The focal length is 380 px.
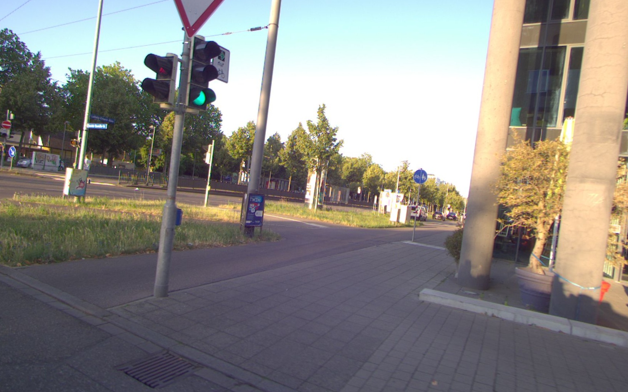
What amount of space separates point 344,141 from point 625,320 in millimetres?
19341

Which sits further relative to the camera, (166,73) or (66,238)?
(66,238)

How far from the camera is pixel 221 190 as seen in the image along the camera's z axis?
121ft

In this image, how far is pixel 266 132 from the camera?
35.3 ft

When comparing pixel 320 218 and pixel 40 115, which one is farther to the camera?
pixel 40 115

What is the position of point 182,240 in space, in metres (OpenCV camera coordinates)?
(-2.92, 0.95, 8.38)

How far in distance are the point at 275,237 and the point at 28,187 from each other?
12.8m

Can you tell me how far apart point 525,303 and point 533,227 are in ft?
4.15

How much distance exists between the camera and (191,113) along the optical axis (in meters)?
4.58

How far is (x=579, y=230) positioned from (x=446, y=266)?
485 cm

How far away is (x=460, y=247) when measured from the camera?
839cm

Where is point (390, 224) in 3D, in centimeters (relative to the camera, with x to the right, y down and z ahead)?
(534, 195, 2657)

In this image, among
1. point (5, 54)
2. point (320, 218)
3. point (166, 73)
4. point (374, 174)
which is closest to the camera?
point (166, 73)

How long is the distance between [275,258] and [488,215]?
14.7ft

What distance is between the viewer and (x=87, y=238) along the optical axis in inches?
275

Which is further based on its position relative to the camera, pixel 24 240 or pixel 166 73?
pixel 24 240

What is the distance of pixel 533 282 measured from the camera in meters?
6.28

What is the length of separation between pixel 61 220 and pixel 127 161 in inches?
2970

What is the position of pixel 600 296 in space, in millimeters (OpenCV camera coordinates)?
(4189, 1418, 5503)

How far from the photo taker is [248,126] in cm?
3995

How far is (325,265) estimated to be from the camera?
8.07 m

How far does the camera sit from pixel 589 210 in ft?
18.0

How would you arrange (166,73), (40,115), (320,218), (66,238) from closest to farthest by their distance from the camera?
(166,73) → (66,238) → (320,218) → (40,115)
